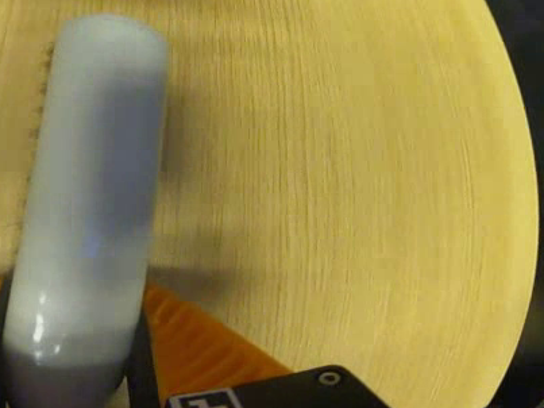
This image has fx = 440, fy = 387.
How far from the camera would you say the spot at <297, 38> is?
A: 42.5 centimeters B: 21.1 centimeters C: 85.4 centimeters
B
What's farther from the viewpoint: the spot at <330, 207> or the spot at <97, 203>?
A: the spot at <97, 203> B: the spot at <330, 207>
B
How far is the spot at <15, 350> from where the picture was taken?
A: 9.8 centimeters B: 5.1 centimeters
A
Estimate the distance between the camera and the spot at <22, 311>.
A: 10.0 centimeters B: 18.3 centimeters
A
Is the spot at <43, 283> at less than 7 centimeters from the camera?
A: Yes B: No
B
